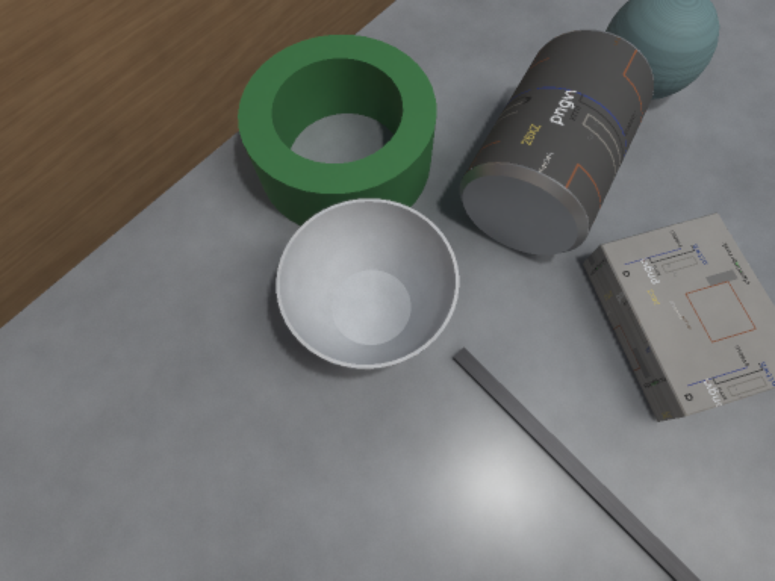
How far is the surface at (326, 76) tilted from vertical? About 0 degrees
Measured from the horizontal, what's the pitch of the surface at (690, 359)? About 0 degrees
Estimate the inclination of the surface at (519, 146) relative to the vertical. About 66 degrees
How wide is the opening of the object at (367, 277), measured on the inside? About 87 mm
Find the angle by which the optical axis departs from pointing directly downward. About 21 degrees
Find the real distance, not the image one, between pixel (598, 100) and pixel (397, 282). About 143 mm
